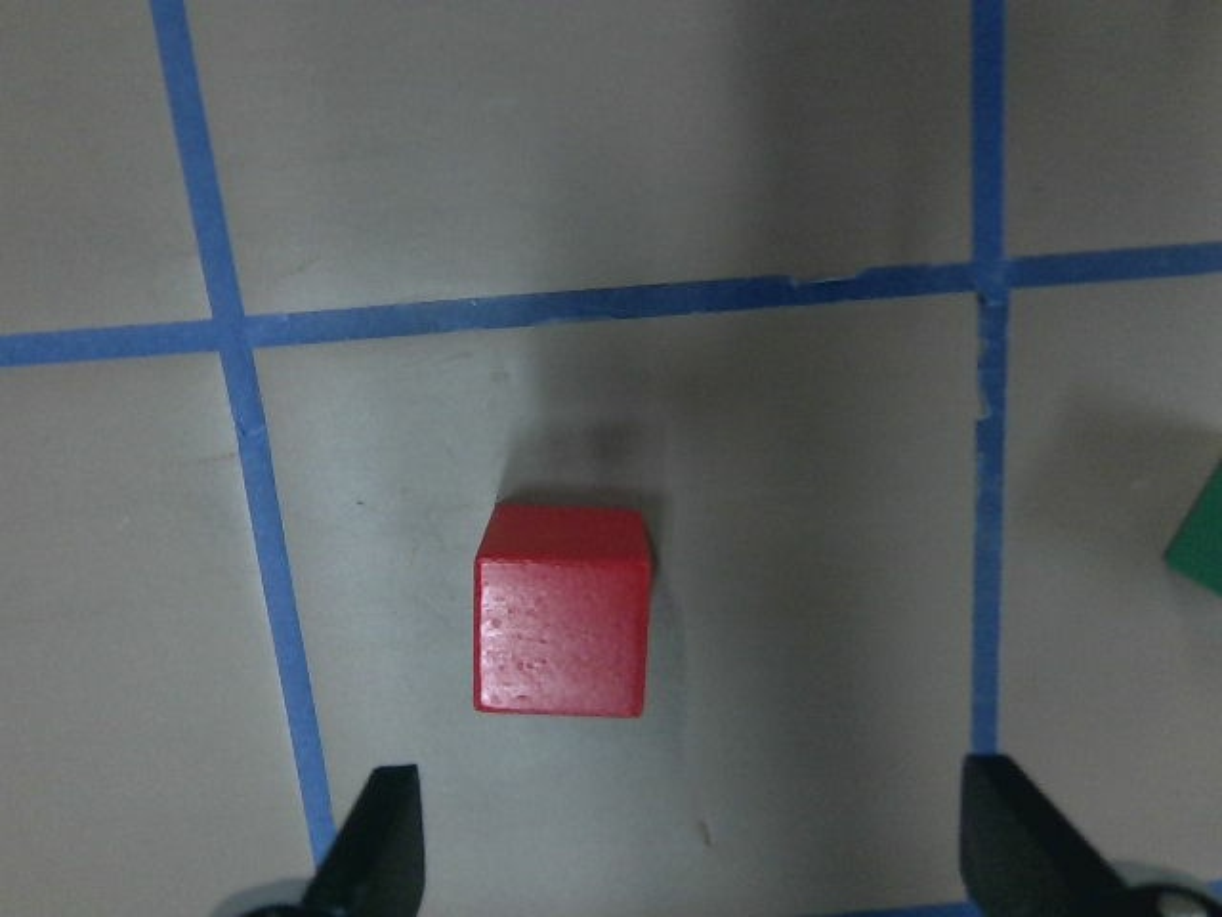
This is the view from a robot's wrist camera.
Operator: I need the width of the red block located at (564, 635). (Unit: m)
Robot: 0.048
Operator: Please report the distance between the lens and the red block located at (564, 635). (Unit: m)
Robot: 0.242
